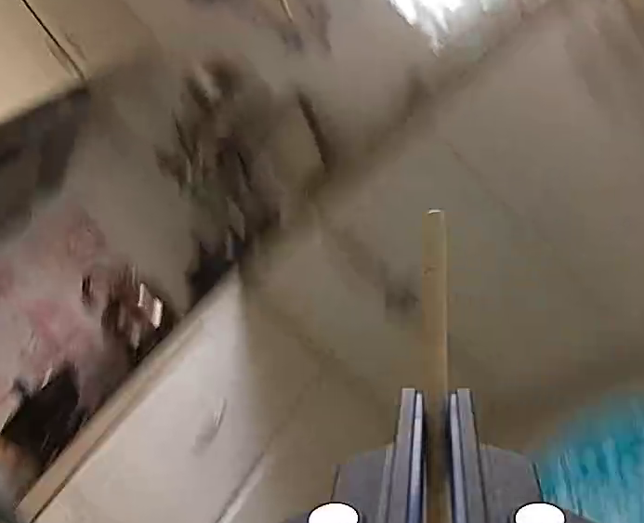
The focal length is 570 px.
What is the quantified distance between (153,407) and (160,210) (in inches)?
42.82

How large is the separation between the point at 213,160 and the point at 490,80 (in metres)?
1.271

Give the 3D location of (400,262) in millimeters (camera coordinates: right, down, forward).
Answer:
(191, 2, 1397)

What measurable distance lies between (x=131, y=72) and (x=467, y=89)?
150.2 cm

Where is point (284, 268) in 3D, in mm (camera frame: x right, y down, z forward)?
(-104, 18, 1600)

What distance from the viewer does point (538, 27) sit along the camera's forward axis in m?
0.937

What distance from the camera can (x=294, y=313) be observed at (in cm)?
169.0

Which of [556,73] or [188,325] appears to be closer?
[556,73]

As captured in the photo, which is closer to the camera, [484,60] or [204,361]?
[484,60]

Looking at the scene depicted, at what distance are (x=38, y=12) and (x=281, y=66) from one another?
967 mm

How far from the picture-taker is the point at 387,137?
1232mm

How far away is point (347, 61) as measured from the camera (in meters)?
1.769

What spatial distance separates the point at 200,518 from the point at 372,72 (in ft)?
4.541

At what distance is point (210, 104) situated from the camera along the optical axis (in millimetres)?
1992

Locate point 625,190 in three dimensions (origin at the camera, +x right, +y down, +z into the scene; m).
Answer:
(0.596, -0.145, 1.013)

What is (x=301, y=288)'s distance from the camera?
1.612 m

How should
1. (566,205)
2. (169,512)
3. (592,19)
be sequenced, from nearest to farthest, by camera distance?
(592,19), (566,205), (169,512)

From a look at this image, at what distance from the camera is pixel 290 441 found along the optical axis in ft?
5.009

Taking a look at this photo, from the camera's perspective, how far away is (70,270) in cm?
191.6

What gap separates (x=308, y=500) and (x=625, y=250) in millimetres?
1030

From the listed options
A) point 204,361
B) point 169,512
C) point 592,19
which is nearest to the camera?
point 592,19

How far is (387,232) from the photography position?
1367 millimetres

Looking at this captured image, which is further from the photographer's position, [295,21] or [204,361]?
[295,21]
